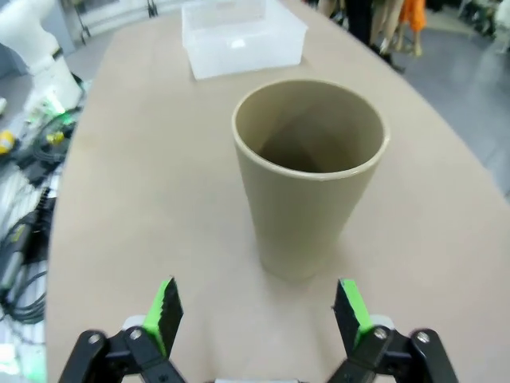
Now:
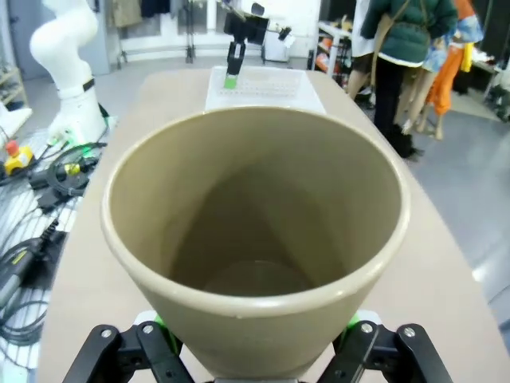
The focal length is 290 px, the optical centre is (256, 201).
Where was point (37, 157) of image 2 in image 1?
[19, 139]
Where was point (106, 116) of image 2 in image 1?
[80, 81]
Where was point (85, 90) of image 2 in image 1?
[55, 59]
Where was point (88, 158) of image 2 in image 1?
[70, 124]
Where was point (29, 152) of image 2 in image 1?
[9, 137]
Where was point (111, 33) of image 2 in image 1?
[69, 11]
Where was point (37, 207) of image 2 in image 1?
[27, 183]
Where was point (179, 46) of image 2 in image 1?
[140, 8]
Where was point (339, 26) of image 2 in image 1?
out of view
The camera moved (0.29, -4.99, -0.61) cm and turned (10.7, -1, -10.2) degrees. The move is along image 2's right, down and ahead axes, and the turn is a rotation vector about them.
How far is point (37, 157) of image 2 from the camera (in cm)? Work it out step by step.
Match in image 1: (19, 139)
Lens distortion: too large to triangulate
Depth by eye ≈ 65.2 cm
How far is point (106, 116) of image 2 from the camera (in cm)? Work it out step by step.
Match in image 1: (80, 81)
Lens distortion: too large to triangulate
Depth by eye ≈ 85.4 cm
